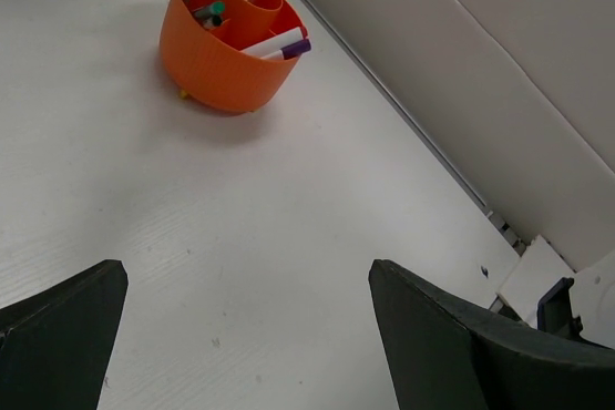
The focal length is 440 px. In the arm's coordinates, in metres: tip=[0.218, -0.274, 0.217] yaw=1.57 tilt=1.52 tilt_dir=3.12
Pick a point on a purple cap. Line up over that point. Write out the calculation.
Purple cap: at (298, 48)
Spot straight below the gripper: (129, 402)
Offset right in the picture ~ 0.093 m
Offset up in the picture ~ 0.335 m
Picture right, in the arm's axes = (cos(yaw), sin(yaw)) = (cos(1.57), sin(1.57)) = (0.001, 1.000)
Picture up, in the arm's axes = (-sin(yaw), cos(yaw)) = (-1.000, 0.001)
Move = offset right * picture right + offset up * picture up = 0.093 * (0.001, 1.000) + 0.335 * (-1.000, 0.001) = (-0.335, 0.093) m
New position = tip + move = (0.218, -0.274) + (-0.335, 0.093) = (-0.117, -0.181) m
Length of the move = sqrt((-0.335)**2 + 0.093**2) = 0.348 m
Lined up before moving (within 0.02 m)? 0.348 >= 0.02, so no
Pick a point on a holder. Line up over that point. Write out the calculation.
Holder: at (211, 60)
Spot straight below the gripper: (129, 402)
Offset right in the picture ~ 0.010 m
Offset up in the picture ~ 0.300 m
Picture right, in the arm's axes = (cos(yaw), sin(yaw)) = (cos(1.57), sin(1.57)) = (0.001, 1.000)
Picture up, in the arm's axes = (-sin(yaw), cos(yaw)) = (-1.000, 0.001)
Move = offset right * picture right + offset up * picture up = 0.010 * (0.001, 1.000) + 0.300 * (-1.000, 0.001) = (-0.300, 0.010) m
New position = tip + move = (0.218, -0.274) + (-0.300, 0.010) = (-0.082, -0.264) m
Length of the move = sqrt((-0.300)**2 + 0.010**2) = 0.300 m
Lined up before moving (within 0.02 m)? 0.300 >= 0.02, so no
